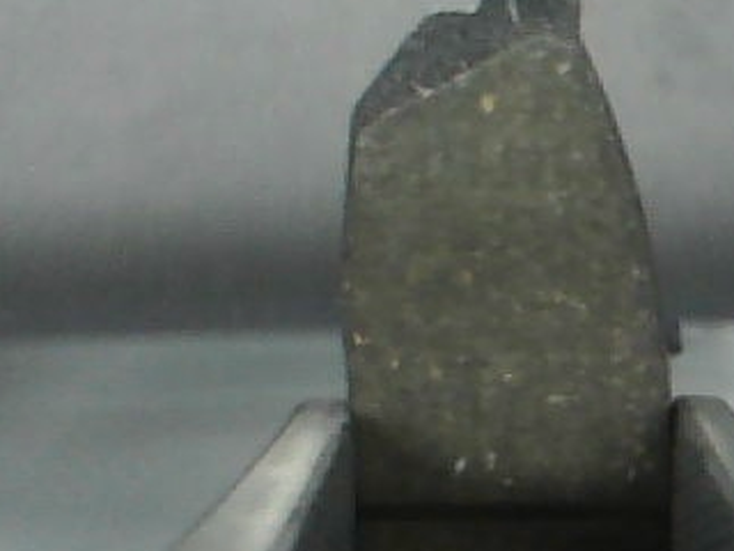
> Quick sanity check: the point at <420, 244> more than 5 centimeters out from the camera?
yes
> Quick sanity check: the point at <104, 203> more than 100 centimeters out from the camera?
no
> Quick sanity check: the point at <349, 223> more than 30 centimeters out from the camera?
no
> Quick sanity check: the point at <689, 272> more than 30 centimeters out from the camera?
yes
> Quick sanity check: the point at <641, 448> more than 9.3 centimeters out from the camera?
yes
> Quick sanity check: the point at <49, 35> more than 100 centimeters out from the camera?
no
